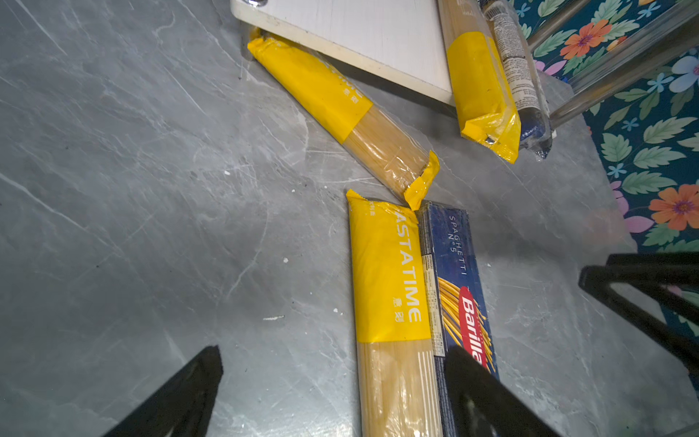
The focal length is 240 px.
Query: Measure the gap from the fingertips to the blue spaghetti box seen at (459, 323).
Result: 21.0 centimeters
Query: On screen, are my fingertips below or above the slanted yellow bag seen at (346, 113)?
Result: below
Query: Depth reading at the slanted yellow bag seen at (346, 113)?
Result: 29.2 centimeters
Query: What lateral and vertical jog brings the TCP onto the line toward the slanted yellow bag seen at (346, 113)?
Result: right: 1.7 centimeters, up: 6.5 centimeters
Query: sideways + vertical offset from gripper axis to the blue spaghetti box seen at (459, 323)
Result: right: 13.1 centimeters, down: 11.4 centimeters
